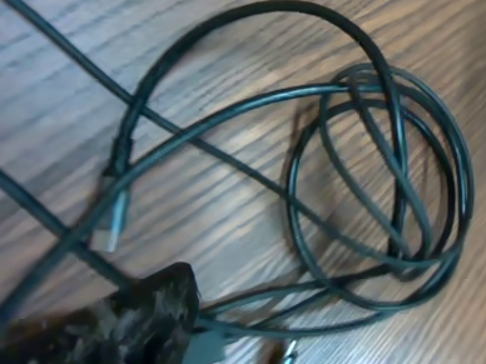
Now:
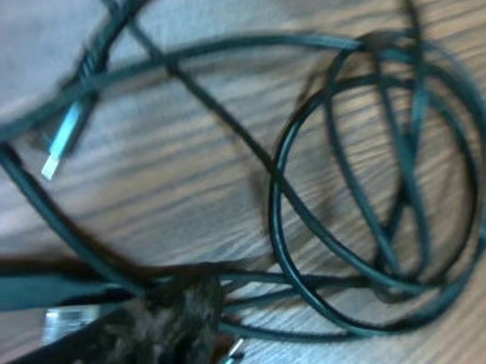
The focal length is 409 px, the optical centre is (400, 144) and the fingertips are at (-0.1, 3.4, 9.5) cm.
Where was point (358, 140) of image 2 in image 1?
[350, 156]
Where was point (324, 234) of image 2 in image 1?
[341, 236]
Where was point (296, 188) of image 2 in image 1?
[309, 206]
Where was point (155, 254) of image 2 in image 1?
[208, 291]
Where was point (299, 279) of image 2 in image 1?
[327, 281]
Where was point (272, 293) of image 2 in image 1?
[306, 299]
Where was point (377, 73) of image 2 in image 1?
[354, 100]
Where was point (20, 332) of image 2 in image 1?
out of view
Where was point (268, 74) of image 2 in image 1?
[262, 122]
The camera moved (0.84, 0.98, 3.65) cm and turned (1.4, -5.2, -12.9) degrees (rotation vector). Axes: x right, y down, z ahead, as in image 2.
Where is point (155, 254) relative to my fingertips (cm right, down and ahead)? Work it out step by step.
Same point in image 1: (208, 291)
Lens distortion: small
With the camera's turn undone = (208, 291) rotated by (-1.4, 5.2, 12.9) degrees = (222, 255)
Shift in x = 222 - 155 = 67 px
Pixels from centre = 222 - 400 = -178 px
Depth = (focal length · move right - pixels from centre · move ahead) / shift = (409 · 0.84 - (-178) · 3.65) / 67 = (343.56 - (-649.7)) / 67 = 993.26 / 67 = 14.8 cm
Right of the camera = (x - centre x) · depth / focal length = (155 - 400) · 14.8 / 409 = -8.9 cm
Down from the camera = (y - centre y) · depth / focal length = (254 - 144) · 14.8 / 409 = 4.0 cm
From the fingertips = (right, down, depth) - fingertips = (-8.9, 4.0, 14.8) - (-0.1, 3.4, 9.5) = (-8.8, 0.6, 5.3) cm
Would the fingertips close on that exact spot? no
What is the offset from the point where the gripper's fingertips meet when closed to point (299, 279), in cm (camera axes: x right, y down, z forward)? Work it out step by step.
Same point in image 1: (327, 281)
Lens distortion: small
With the camera's turn undone = (327, 281) rotated by (-1.4, 5.2, 12.9) degrees = (335, 274)
Shift in x = 335 - 299 = 36 px
Pixels from centre = 335 - 400 = -65 px
Depth = (focal length · move right - pixels from centre · move ahead) / shift = (409 · 0.84 - (-65) · 3.65) / 36 = (343.56 - (-237.25)) / 36 = 580.81 / 36 = 16.1 cm
Right of the camera = (x - centre x) · depth / focal length = (299 - 400) · 16.1 / 409 = -4.0 cm
Down from the camera = (y - centre y) · depth / focal length = (279 - 144) · 16.1 / 409 = 5.3 cm
From the fingertips = (right, down, depth) - fingertips = (-4.0, 5.3, 16.1) - (-0.1, 3.4, 9.5) = (-3.9, 1.9, 6.6) cm
Would the fingertips close on that exact spot? no
